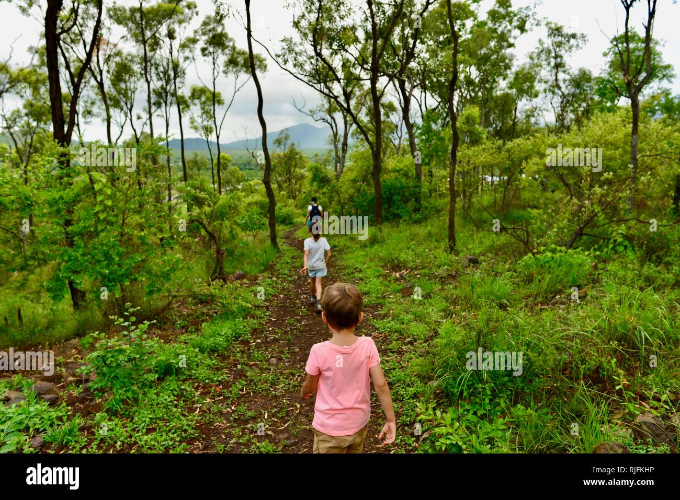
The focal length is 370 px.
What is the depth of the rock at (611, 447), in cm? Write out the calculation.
Edges: (593, 451), (629, 451)
Physical size ≈ 32.7 cm
Apparent size = 629 − 593 = 36 px
Distance from the camera = focal length × physical size / apparent size = 370 × 32.7 / 36 = 336.1 cm
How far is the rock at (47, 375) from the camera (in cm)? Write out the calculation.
Edges: (41, 377), (60, 377)
Physical size ≈ 28.8 cm
Apparent size = 60 − 41 = 19 px
Distance from the camera = focal length × physical size / apparent size = 370 × 28.8 / 19 = 560.8 cm
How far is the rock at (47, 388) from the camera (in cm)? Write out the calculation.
Edges: (33, 388), (58, 389)
Physical size ≈ 33.2 cm
Apparent size = √((58 − 33)² + (389 − 388)²) = 25 px
Distance from the camera = focal length × physical size / apparent size = 370 × 33.2 / 25 = 491.4 cm
